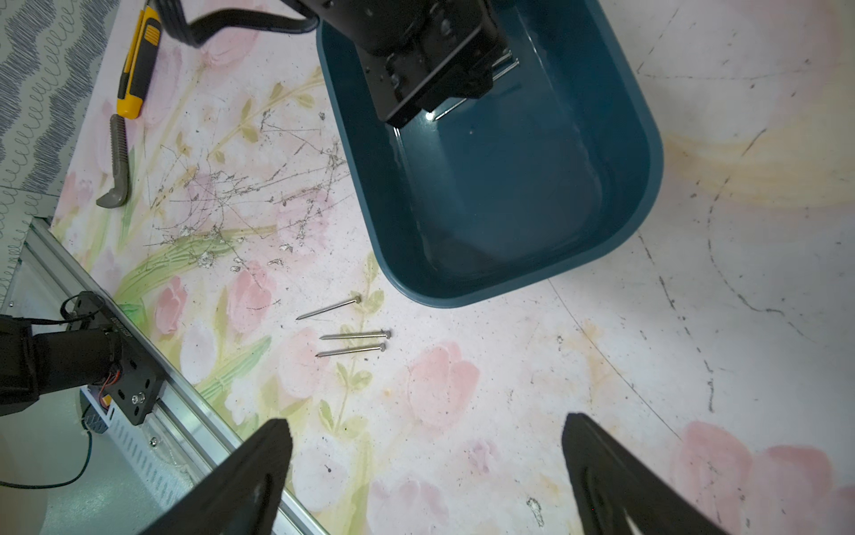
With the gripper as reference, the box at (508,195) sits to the right.
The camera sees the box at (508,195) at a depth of twenty-three centimetres.
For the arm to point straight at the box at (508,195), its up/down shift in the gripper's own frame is three centimetres up.
